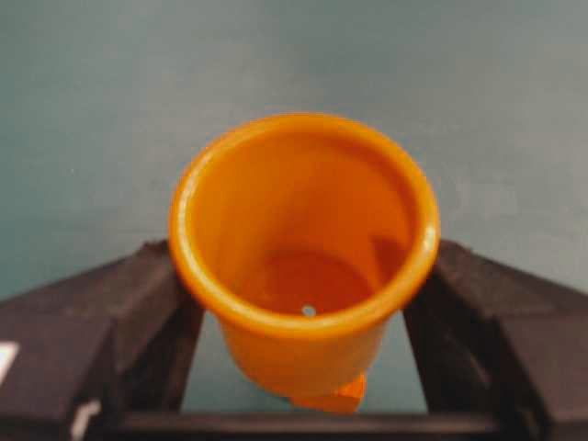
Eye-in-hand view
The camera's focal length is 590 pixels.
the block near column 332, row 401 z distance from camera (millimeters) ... 195
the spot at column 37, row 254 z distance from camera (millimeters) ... 239
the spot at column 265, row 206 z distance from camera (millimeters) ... 146
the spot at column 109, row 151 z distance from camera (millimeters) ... 270
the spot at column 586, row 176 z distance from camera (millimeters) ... 274
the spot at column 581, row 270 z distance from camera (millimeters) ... 247
